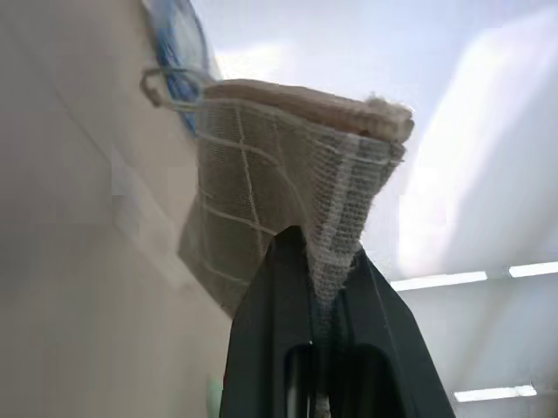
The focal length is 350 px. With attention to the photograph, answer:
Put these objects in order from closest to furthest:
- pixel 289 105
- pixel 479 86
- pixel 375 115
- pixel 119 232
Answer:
pixel 375 115, pixel 289 105, pixel 119 232, pixel 479 86

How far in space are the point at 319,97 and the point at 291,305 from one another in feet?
0.138

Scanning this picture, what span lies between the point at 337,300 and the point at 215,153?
84 mm

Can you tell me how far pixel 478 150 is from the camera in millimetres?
909

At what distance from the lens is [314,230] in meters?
0.068

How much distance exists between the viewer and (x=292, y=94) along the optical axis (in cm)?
7.9

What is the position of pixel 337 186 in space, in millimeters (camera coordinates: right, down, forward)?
(11, -4, 63)

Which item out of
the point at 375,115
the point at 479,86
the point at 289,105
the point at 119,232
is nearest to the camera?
the point at 375,115

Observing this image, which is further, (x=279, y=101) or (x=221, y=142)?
(x=221, y=142)

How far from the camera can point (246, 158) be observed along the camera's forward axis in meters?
0.117

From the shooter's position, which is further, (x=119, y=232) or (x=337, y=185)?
(x=119, y=232)

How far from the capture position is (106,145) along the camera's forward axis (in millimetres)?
219

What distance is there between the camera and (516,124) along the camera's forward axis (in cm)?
85.5

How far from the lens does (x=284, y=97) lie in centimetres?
8.2

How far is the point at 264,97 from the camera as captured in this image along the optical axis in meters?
0.093

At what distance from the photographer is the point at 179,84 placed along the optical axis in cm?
38.2

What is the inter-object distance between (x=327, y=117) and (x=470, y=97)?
88.3cm

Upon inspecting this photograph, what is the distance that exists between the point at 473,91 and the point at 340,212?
34.81 inches

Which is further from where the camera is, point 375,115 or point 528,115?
point 528,115

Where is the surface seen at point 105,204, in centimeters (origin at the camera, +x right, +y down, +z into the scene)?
(-10.7, -0.3, 20.8)

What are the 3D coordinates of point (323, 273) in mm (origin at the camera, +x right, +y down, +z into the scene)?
(8, 12, 66)

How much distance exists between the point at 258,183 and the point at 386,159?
6.3cm
